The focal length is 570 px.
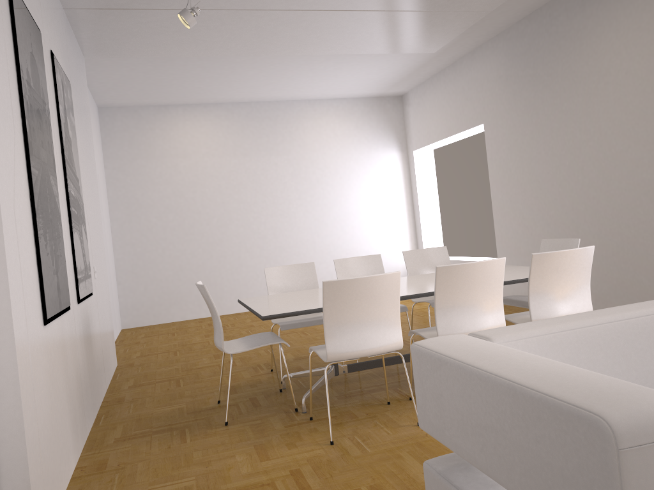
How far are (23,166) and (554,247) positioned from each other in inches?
159

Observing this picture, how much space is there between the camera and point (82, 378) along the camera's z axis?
3804mm

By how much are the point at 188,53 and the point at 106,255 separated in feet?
10.3

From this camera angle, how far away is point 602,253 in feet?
19.6

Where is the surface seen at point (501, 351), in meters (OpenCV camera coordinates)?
(0.44, 0.30, 1.43)

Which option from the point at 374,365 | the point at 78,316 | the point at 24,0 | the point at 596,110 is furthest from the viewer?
the point at 596,110

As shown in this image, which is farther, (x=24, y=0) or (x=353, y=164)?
(x=353, y=164)

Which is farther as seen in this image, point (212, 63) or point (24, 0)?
point (212, 63)

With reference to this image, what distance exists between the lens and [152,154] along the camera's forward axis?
9.08 meters

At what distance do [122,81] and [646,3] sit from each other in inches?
244

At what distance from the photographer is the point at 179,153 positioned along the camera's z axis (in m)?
9.20

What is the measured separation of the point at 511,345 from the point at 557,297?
88.5 inches

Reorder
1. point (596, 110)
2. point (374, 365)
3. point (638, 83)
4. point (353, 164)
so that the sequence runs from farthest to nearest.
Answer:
point (353, 164), point (596, 110), point (638, 83), point (374, 365)

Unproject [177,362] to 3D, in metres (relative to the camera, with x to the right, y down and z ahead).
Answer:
(-1.56, 1.35, 5.89)

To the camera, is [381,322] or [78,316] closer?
[381,322]

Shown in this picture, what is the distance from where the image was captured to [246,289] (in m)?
9.44

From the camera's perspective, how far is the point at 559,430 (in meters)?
1.04

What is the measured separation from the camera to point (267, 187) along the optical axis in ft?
31.4

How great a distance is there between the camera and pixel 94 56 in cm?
607

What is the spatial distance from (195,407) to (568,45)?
5.26 meters

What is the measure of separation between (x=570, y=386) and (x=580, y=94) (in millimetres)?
5701

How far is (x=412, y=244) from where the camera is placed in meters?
10.3

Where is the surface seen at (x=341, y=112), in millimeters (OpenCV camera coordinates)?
(253, -2126, 9976)
